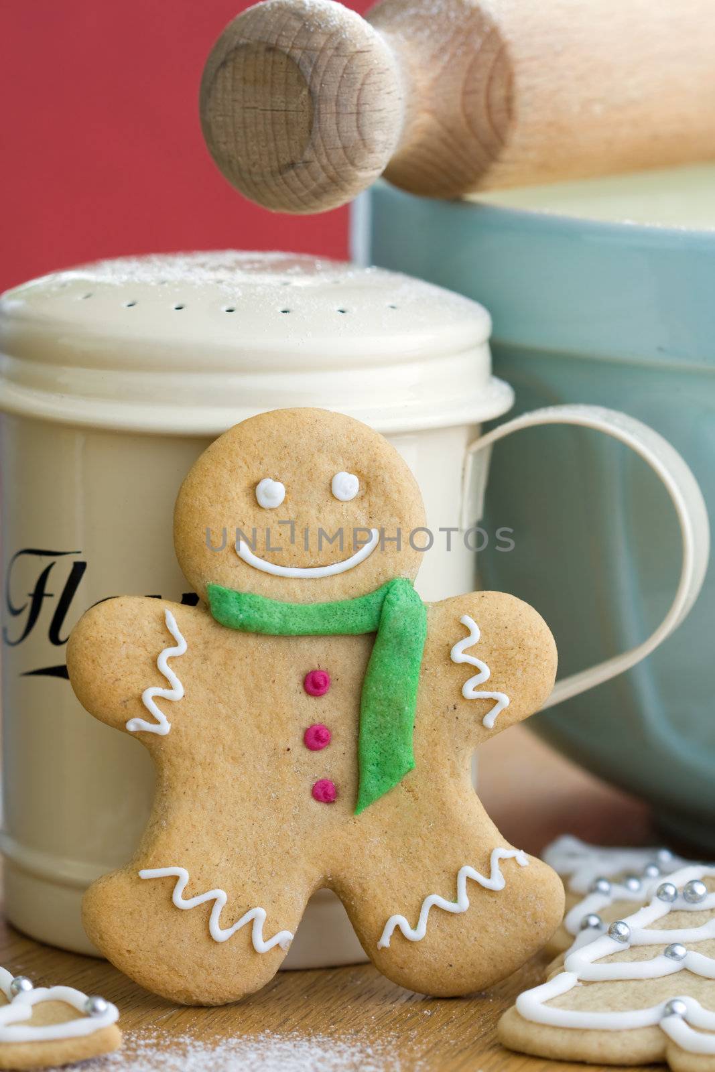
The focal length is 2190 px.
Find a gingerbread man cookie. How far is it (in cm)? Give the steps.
Pixel: (312, 730)
Edges: (282, 413), (380, 970)
Size in pixels = sqrt((380 - 282)^2 + (970 - 413)^2) = 566 px
Actual size: about 9.6 cm
Depth = focal length * actual size / size in pixels = 2190 * 9.6 / 566 = 37.1 cm
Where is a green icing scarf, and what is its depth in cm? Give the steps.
Pixel: (380, 670)
Edges: (218, 584), (413, 766)
Size in pixels = sqrt((413 - 218)^2 + (766 - 584)^2) = 267 px
Actual size: about 4.5 cm
Depth = focal length * actual size / size in pixels = 2190 * 4.5 / 267 = 36.9 cm
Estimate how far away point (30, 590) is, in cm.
39.9
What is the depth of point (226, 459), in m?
0.367
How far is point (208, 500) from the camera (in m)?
0.367
